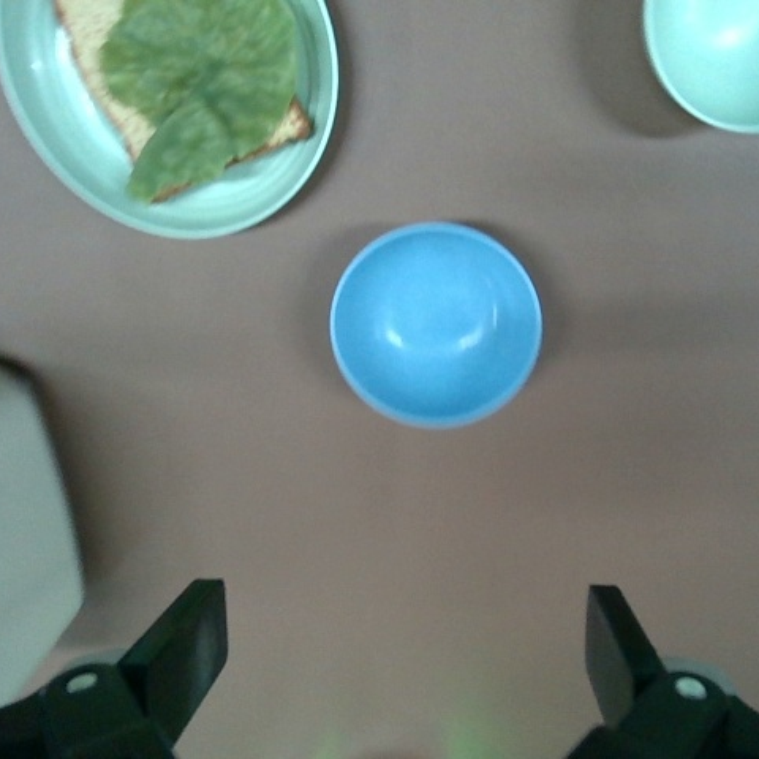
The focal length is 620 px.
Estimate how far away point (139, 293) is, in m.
0.439
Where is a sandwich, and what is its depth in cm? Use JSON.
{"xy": [193, 78], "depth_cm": 35.6}
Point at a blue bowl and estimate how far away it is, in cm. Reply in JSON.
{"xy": [435, 323], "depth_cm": 43.7}
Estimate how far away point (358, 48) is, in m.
0.381
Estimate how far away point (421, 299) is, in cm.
43.0
